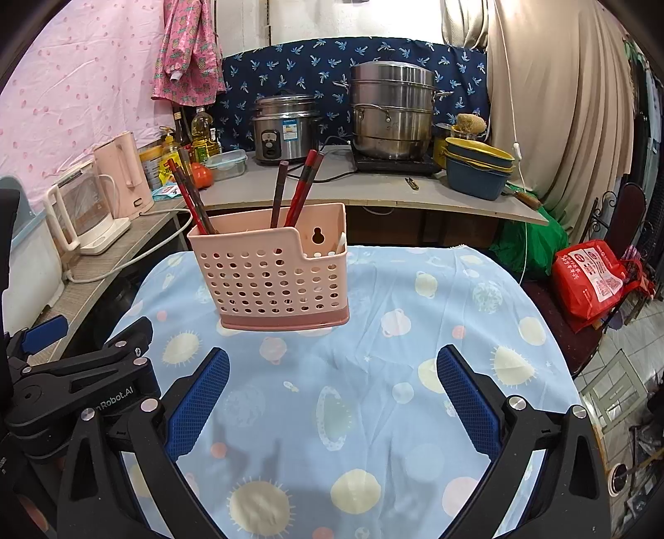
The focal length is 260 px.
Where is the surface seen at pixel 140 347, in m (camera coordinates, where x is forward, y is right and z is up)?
(0.110, -0.107, -0.038)

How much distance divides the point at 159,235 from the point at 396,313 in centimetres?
60.6

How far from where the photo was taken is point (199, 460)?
196 millimetres

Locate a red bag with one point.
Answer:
(594, 277)

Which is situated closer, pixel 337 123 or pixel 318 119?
pixel 318 119

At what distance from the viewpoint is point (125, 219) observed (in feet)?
1.612

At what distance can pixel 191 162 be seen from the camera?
85.6cm

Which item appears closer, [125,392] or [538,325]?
[125,392]

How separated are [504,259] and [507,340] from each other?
625 millimetres

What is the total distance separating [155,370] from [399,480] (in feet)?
1.086

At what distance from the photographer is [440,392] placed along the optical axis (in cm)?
25.0

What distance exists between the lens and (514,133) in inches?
26.06

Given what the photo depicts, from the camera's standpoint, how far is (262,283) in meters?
0.296

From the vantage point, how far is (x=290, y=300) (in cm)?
31.7

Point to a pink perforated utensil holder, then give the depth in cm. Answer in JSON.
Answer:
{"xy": [272, 273], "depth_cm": 28.7}

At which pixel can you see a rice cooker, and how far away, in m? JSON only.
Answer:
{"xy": [286, 128], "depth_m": 0.756}

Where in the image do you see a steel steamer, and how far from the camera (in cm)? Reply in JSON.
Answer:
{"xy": [390, 111], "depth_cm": 62.0}

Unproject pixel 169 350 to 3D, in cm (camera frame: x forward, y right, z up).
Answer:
(30.6, -23.7, -10.4)

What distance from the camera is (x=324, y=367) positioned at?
0.958 feet

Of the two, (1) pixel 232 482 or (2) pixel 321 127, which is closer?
(1) pixel 232 482

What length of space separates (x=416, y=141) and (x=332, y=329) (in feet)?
2.199
